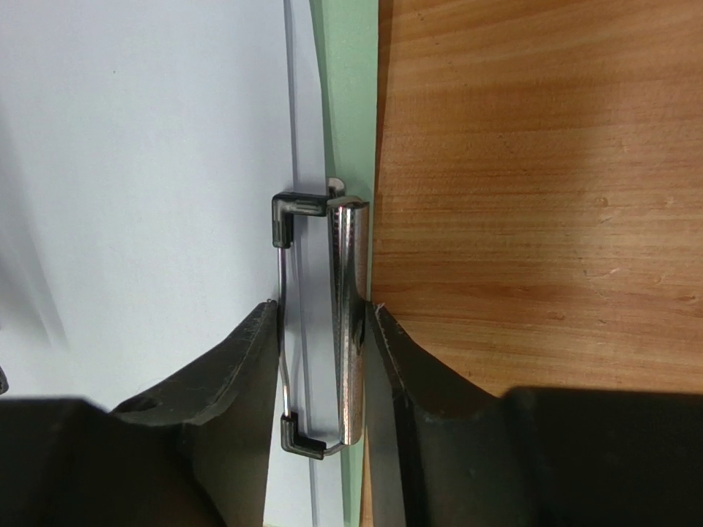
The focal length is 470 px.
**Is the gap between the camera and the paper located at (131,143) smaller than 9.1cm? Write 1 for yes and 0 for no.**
0

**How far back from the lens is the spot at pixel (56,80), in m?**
0.153

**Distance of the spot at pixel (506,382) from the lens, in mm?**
148

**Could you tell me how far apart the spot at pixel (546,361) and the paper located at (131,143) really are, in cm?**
14.7

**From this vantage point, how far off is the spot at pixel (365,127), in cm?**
12.7

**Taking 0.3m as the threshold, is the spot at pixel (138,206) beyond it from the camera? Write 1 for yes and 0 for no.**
0

